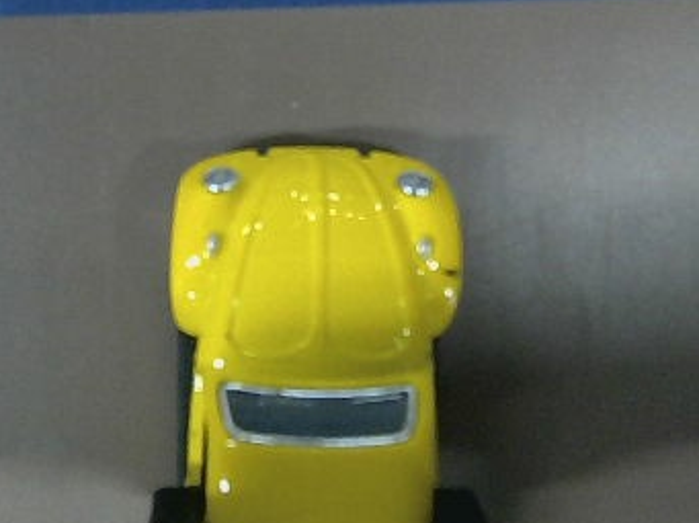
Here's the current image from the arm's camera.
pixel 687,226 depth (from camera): 18 cm
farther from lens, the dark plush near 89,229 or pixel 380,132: Not in this picture
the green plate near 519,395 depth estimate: No green plate visible
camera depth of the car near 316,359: 15 cm
